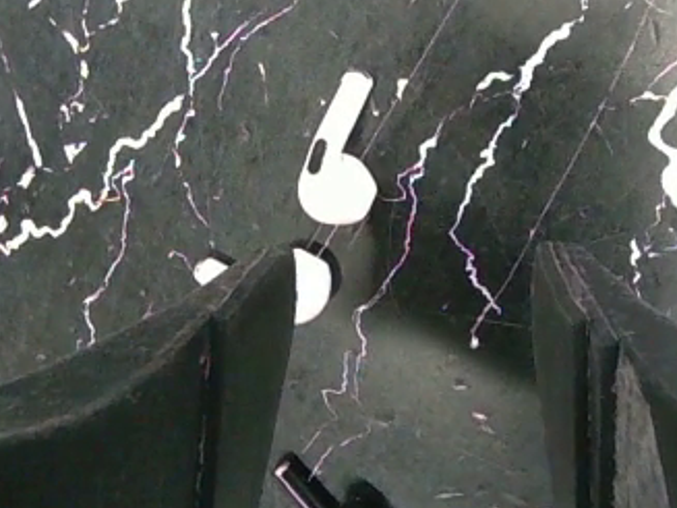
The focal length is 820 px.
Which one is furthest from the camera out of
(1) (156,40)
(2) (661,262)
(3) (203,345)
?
(1) (156,40)

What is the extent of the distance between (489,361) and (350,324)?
0.109ft

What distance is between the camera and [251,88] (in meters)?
0.186

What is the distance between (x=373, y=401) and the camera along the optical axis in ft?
0.645

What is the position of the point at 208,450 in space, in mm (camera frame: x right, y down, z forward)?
(-14, 22, 96)

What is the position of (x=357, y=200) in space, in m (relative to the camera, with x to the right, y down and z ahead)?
(0.004, -0.012, 0.176)

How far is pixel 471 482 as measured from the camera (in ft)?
0.637

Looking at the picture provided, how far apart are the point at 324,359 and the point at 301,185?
0.148 feet

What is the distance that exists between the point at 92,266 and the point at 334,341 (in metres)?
0.064

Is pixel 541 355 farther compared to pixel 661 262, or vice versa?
pixel 661 262

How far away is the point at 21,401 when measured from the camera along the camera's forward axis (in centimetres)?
8.1

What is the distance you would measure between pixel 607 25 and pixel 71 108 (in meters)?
0.127

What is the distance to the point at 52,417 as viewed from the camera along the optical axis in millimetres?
72

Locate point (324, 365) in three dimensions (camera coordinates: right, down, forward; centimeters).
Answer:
(-0.3, 2.6, 19.8)

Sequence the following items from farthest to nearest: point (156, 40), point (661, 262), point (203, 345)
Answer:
point (156, 40), point (661, 262), point (203, 345)

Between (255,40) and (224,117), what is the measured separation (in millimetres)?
19

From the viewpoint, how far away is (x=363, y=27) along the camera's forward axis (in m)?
0.174

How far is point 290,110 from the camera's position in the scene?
0.605 ft

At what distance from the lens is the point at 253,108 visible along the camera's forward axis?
18.7cm

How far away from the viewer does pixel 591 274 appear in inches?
4.70

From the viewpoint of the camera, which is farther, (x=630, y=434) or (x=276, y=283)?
(x=276, y=283)

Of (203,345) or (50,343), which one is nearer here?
(203,345)

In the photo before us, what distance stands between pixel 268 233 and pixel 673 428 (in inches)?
5.52
